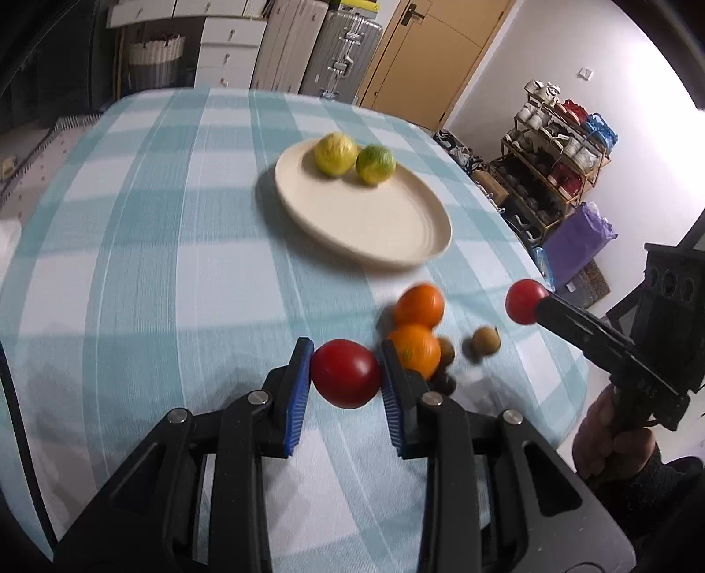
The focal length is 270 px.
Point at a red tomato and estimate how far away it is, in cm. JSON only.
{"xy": [346, 374], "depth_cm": 10.5}
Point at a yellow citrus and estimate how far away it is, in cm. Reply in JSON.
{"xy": [335, 154], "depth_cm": 31.6}
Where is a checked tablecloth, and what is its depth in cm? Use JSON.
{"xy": [154, 273], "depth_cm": 18.8}
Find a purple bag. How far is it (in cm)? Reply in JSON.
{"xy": [577, 243], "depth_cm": 125.9}
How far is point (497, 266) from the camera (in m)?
0.382
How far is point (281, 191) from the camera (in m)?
0.257
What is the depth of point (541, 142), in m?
1.496
